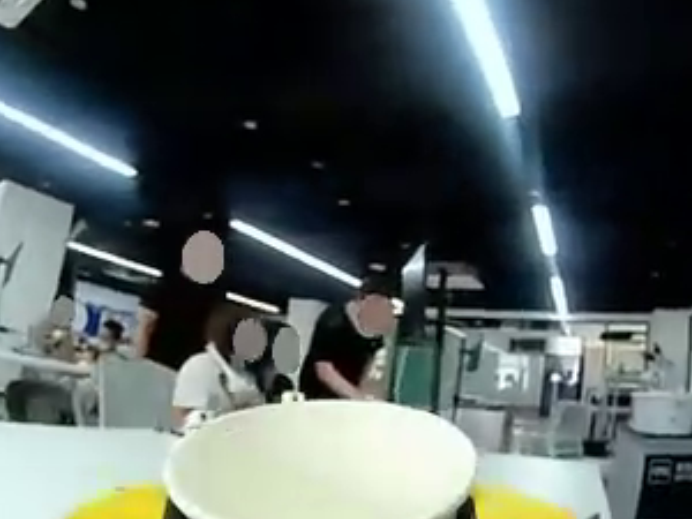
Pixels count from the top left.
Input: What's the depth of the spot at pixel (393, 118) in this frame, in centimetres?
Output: It's 315.1 centimetres away.
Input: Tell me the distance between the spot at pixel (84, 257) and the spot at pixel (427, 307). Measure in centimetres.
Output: The distance is about 505.2 centimetres.
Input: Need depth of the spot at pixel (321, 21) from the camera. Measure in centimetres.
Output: The spot at pixel (321, 21) sits about 233.6 centimetres away.
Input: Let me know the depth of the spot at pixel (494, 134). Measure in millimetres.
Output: Maybe 3163 millimetres.
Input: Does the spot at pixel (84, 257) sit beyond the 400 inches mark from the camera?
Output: No.
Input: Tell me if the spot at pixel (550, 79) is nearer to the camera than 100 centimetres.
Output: No.
